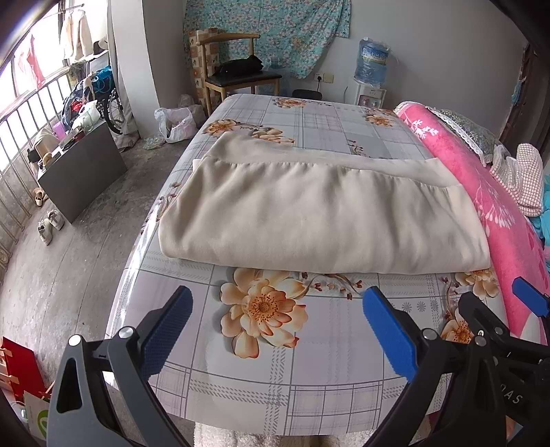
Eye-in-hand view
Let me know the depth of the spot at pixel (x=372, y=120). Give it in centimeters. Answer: 51.8 cm or so.
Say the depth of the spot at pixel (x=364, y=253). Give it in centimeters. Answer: It's about 21.6 cm away.
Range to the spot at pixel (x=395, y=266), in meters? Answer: It's roughly 0.216 m from the lens.
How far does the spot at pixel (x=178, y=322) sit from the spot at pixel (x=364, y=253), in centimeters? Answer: Somewhere around 19.3 cm.
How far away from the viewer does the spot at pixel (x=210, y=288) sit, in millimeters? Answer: 229 mm.
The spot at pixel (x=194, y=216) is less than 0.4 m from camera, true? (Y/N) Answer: Y
